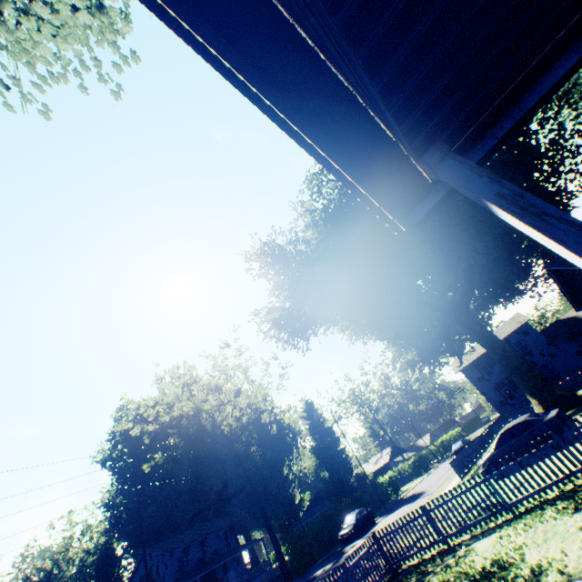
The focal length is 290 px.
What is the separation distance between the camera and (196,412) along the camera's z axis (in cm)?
3478

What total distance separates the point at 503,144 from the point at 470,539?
39.3 feet

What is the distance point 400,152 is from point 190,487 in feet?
219

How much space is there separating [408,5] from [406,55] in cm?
26

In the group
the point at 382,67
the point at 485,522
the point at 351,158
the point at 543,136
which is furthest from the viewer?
the point at 543,136

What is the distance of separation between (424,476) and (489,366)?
62.4 feet

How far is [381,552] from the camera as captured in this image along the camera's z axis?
36.5 feet

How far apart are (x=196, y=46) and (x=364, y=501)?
4435 centimetres

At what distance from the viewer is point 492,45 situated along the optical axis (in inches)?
87.4

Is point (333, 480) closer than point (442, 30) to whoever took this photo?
No

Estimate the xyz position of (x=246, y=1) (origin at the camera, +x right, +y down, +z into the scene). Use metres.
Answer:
(-0.31, -2.07, 2.08)

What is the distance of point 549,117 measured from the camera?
18.0 metres

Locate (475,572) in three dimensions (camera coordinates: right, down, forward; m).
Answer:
(4.54, 6.94, 7.17)

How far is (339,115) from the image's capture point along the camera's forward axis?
259 cm

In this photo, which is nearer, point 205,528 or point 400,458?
point 205,528

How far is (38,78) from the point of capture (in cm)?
477

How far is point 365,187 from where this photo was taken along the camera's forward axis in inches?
113

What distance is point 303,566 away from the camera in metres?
25.1

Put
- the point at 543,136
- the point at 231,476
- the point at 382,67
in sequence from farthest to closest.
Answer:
the point at 231,476 → the point at 543,136 → the point at 382,67

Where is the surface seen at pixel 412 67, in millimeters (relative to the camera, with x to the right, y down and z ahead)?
(856, -1575, 2053)

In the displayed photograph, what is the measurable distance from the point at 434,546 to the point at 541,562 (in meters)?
5.57

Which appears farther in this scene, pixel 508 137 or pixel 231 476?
pixel 231 476

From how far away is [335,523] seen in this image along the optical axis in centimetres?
3033
